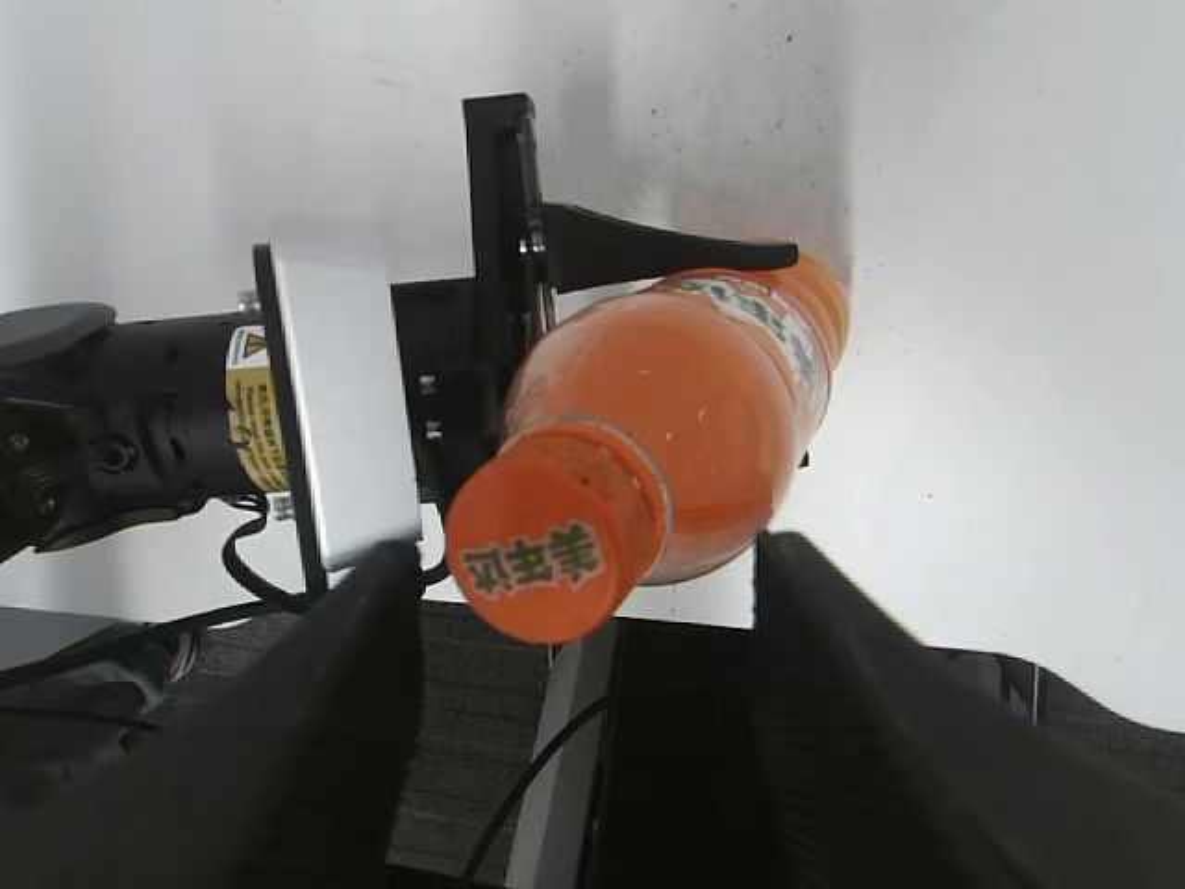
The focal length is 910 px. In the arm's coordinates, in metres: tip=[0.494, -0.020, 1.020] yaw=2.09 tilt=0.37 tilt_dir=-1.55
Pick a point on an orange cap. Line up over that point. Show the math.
Orange cap: pixel (558, 526)
Where the gripper would land: (618, 558)
Gap right in the picture ≈ -0.009 m
Gap up in the picture ≈ 0.004 m
Picture right, in the arm's axes = (cos(yaw), sin(yaw)) = (cos(2.09), sin(2.09)) = (-0.496, 0.868)
Picture up, in the arm's axes = (-sin(yaw), cos(yaw)) = (-0.868, -0.496)
Move = gap right × picture right + gap up × picture up = -0.009 × (-0.496, 0.868) + 0.004 × (-0.868, -0.496) = (0.001, -0.010) m
Target = tip + move = (0.494, -0.020) + (0.001, -0.010) = (0.495, -0.030) m
Length of the move = √(0.001² + (-0.010)²) = 0.010 m
Lined up already (within 0.02 m)? 0.010 < 0.02, so yes
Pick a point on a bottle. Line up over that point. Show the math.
Bottle: pixel (663, 415)
Where the gripper would land: (618, 558)
Gap right in the picture ≈ -0.001 m
Gap up in the picture ≈ 0.014 m
Picture right, in the arm's axes = (cos(yaw), sin(yaw)) = (cos(2.09), sin(2.09)) = (-0.496, 0.868)
Picture up, in the arm's axes = (-sin(yaw), cos(yaw)) = (-0.868, -0.496)
Move = gap right × picture right + gap up × picture up = -0.001 × (-0.496, 0.868) + 0.014 × (-0.868, -0.496) = (-0.012, -0.008) m
Target = tip + move = (0.494, -0.020) + (-0.012, -0.008) = (0.482, -0.028) m
Length of the move = √((-0.012)² + (-0.008)²) = 0.014 m
Lined up already (within 0.02 m)? 0.014 < 0.02, so yes
